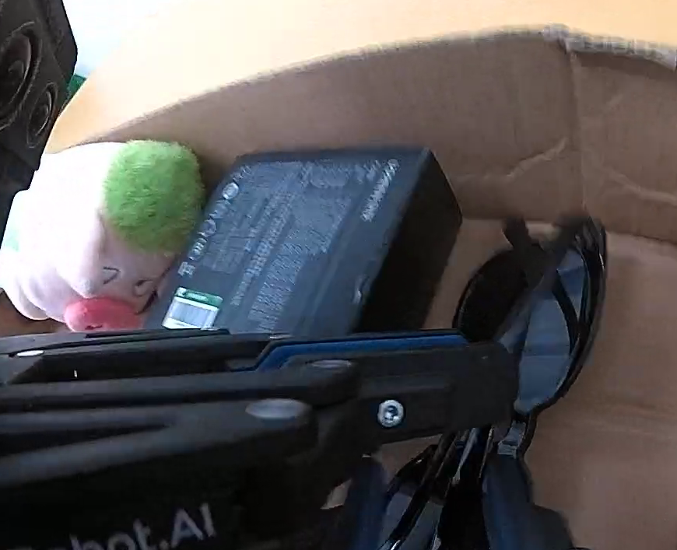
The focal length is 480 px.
I want to know how far the point at [627, 33] is from the camera. In mm, please. Roughly is fine. Just the number.
Answer: 213
I want to know how far the point at [334, 30] is from the camera. In mm, please. Roughly is fine. Just the number.
Answer: 352
I want to know how far the point at [220, 200] is from the camera. In mm, please. Roughly is fine. Just the number.
Answer: 202
I want to know how far the point at [266, 459] is from the camera. In mm, please. Roughly is fine. Just the number.
Answer: 62
I want to know how far the point at [656, 471] is from the camera. In mm, please. Roughly is fine. Just the number.
Answer: 112
I want to know how far the point at [226, 75] is from the camera. In mm, please. Roughly is fine. Just the number.
Answer: 404
